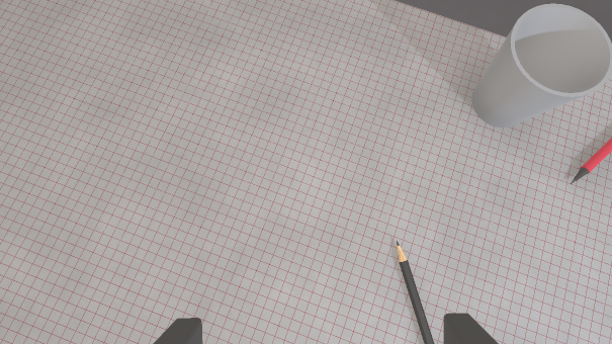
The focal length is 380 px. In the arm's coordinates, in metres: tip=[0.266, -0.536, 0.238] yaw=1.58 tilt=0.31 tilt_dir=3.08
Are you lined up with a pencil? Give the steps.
Pencil: at (418, 310)
Spot straight below the gripper: (316, 285)
Gap right in the picture ~ 0.083 m
Gap up in the picture ~ -0.020 m
Picture right, in the arm's axes = (cos(yaw), sin(yaw)) = (cos(1.58), sin(1.58)) = (-0.009, 1.000)
Picture up, in the arm's axes = (-sin(yaw), cos(yaw)) = (-1.000, -0.009)
Move = gap right * picture right + gap up * picture up = 0.083 * (-0.009, 1.000) + (-0.020) * (-1.000, -0.009) = (0.019, 0.083) m
Target = tip + move = (0.266, -0.536) + (0.019, 0.083) = (0.285, -0.453) m
Length of the move = sqrt(0.019**2 + 0.083**2) = 0.085 m
Lined up (within 0.02 m)? 0.085 >= 0.02, so no
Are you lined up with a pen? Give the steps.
Pen: at (603, 152)
Spot straight below the gripper: (316, 285)
Gap right in the picture ~ 0.265 m
Gap up in the picture ~ 0.114 m
Picture right, in the arm's axes = (cos(yaw), sin(yaw)) = (cos(1.58), sin(1.58)) = (-0.009, 1.000)
Picture up, in the arm's axes = (-sin(yaw), cos(yaw)) = (-1.000, -0.009)
Move = gap right * picture right + gap up * picture up = 0.265 * (-0.009, 1.000) + 0.114 * (-1.000, -0.009) = (-0.116, 0.264) m
Target = tip + move = (0.266, -0.536) + (-0.116, 0.264) = (0.150, -0.272) m
Length of the move = sqrt((-0.116)**2 + 0.264**2) = 0.288 m
Lined up (within 0.02 m)? 0.288 >= 0.02, so no
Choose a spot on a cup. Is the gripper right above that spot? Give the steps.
Cup: at (548, 58)
Spot straight below the gripper: (316, 285)
Gap right in the picture ~ 0.200 m
Gap up in the picture ~ 0.186 m
Picture right, in the arm's axes = (cos(yaw), sin(yaw)) = (cos(1.58), sin(1.58)) = (-0.009, 1.000)
Picture up, in the arm's axes = (-sin(yaw), cos(yaw)) = (-1.000, -0.009)
Move = gap right * picture right + gap up * picture up = 0.200 * (-0.009, 1.000) + 0.186 * (-1.000, -0.009) = (-0.188, 0.198) m
Target = tip + move = (0.266, -0.536) + (-0.188, 0.198) = (0.078, -0.338) m
Length of the move = sqrt((-0.188)**2 + 0.198**2) = 0.273 m
Lined up (within 0.02 m)? 0.273 >= 0.02, so no
